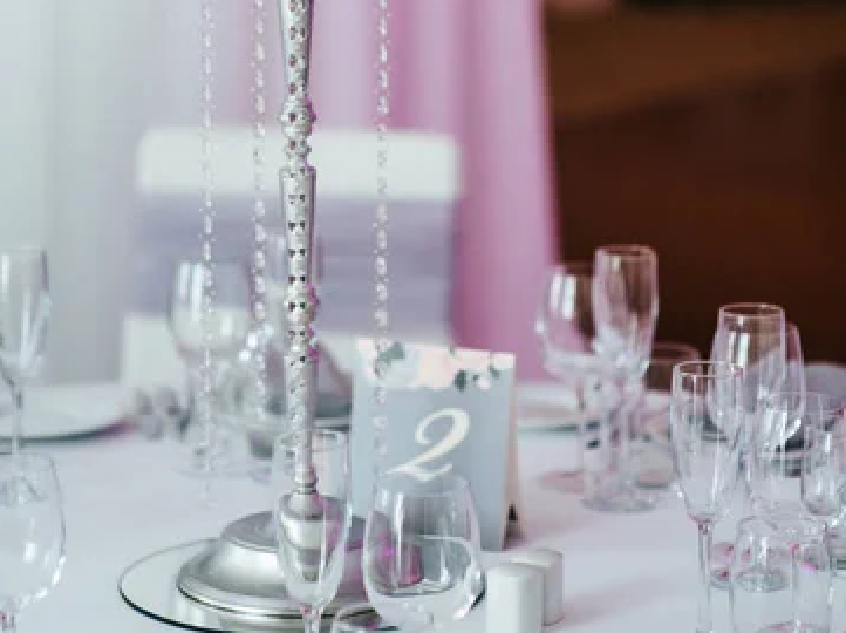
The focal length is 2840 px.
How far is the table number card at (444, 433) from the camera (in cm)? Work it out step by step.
Opposite edges: (487, 350), (487, 550)
True size ≈ 15.6 cm
Size in pixels = 550 - 350 = 200 px
Distance from the camera = focal length · true size / size in pixels = 2840 · 15.6 / 200 = 221.5 cm
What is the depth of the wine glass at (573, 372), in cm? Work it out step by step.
Opposite edges: (566, 262), (565, 491)
True size ≈ 19.8 cm
Size in pixels = √((566 - 565)² + (491 - 262)²) = 229 px
Distance from the camera = focal length · true size / size in pixels = 2840 · 19.8 / 229 = 245.6 cm
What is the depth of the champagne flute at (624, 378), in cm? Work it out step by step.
Opposite edges: (623, 245), (619, 511)
True size ≈ 22.6 cm
Size in pixels = √((623 - 619)² + (511 - 245)²) = 266 px
Distance from the camera = focal length · true size / size in pixels = 2840 · 22.6 / 266 = 241.3 cm
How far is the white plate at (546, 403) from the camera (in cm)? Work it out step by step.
Opposite edges: (516, 406), (577, 406)
True size ≈ 5.7 cm
Size in pixels = 577 - 516 = 61 px
Distance from the camera = focal length · true size / size in pixels = 2840 · 5.7 / 61 = 265.4 cm
